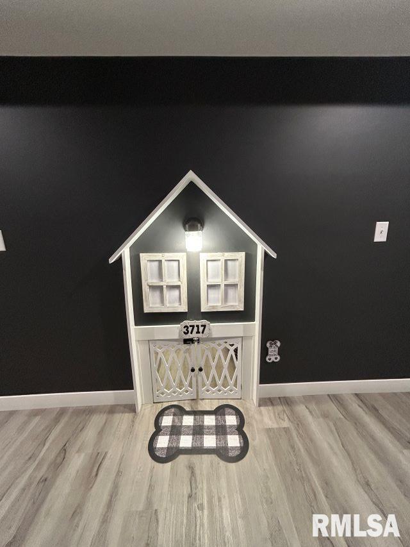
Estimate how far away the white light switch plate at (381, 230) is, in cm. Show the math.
Endpoints: (382, 221), (379, 242)
True span ≈ 14.6 cm
Span in pixels = √((382 - 379)² + (242 - 221)²) = 21 px
Focal length ≈ 260 px
Depth = focal length × true span / span in pixels = 260 × 14.6 / 21 = 180.8 cm
